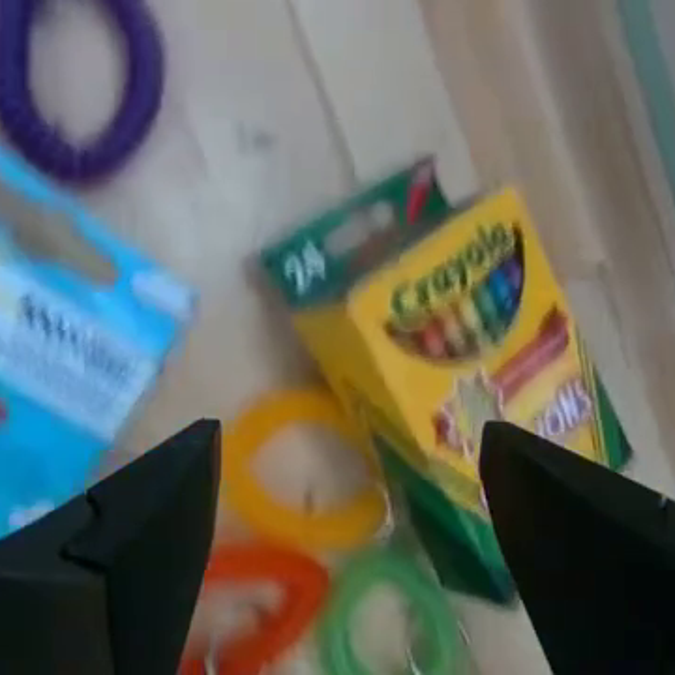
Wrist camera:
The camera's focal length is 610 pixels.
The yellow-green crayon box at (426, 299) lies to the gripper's right.
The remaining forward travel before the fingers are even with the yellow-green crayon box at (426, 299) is 2 in.
